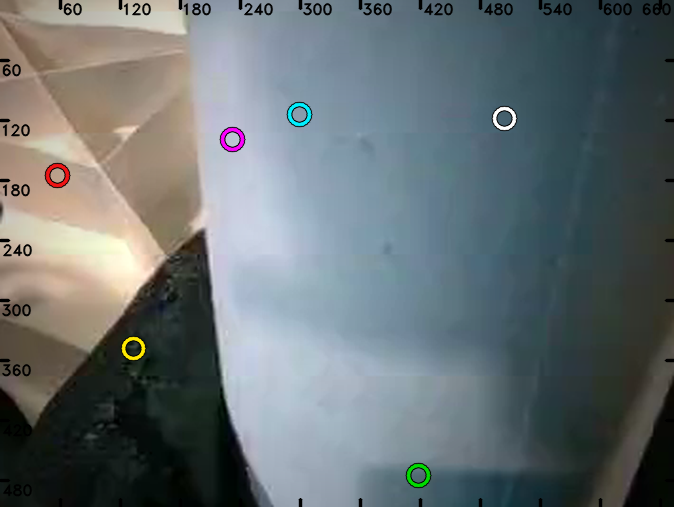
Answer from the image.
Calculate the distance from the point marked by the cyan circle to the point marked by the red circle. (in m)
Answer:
0.271 meters.
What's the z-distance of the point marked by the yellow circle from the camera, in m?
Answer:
0.072 meters.
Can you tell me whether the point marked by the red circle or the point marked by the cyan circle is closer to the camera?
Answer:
The point marked by the cyan circle.
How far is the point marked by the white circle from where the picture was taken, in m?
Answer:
0.046 meters.
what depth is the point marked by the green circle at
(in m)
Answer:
0.063 meters.
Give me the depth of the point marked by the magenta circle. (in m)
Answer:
0.056 meters.
